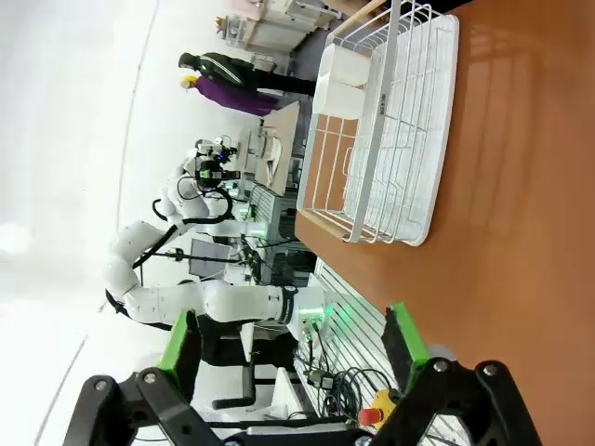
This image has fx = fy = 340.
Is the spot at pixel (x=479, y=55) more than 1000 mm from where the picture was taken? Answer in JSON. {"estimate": false}
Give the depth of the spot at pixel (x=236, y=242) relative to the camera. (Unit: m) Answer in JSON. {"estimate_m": 3.140}
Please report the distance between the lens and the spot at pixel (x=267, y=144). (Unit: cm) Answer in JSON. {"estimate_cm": 284.5}
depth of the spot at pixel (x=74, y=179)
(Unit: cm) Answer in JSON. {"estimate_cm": 348.3}
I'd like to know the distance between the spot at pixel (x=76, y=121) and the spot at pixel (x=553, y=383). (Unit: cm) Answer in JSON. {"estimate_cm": 451.6}
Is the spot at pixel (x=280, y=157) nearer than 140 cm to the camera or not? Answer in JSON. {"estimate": false}
